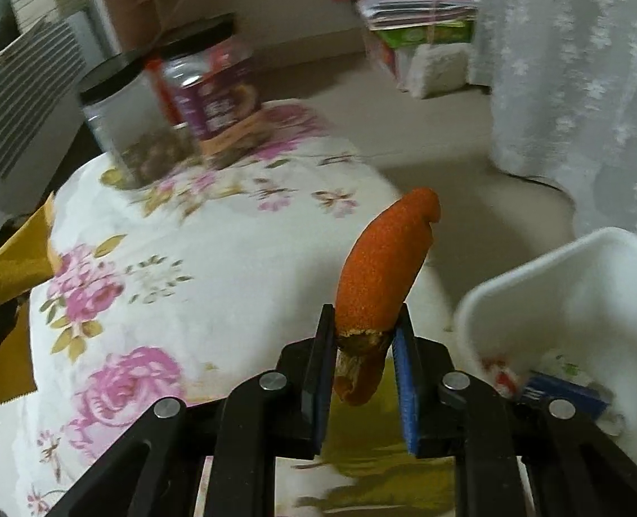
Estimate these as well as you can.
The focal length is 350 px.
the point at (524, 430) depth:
61 mm.
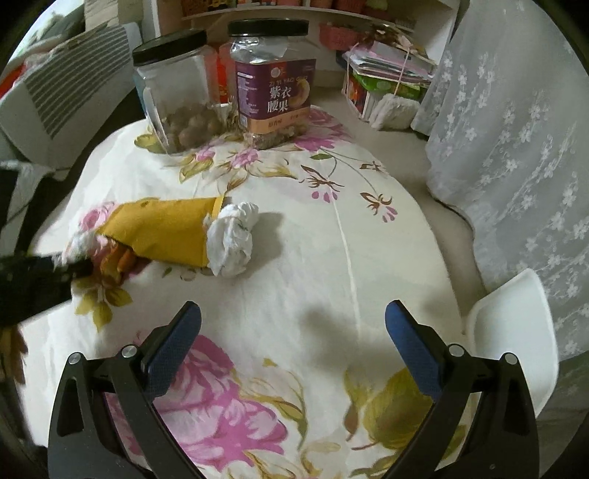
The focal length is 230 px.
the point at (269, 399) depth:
136 mm.
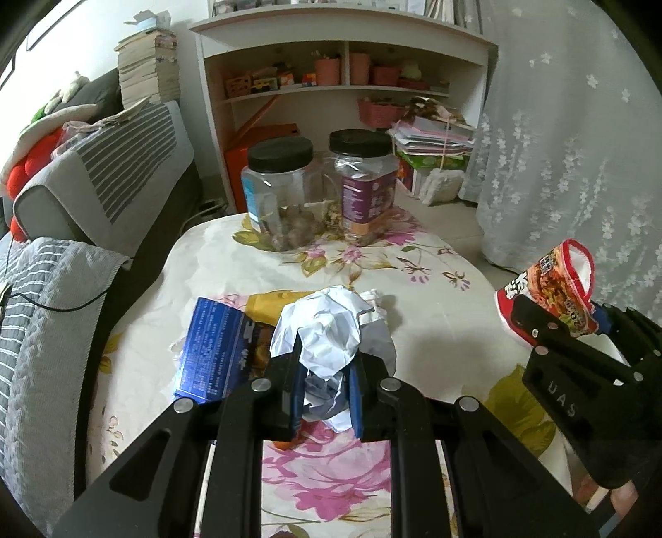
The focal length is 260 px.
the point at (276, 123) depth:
994 mm.
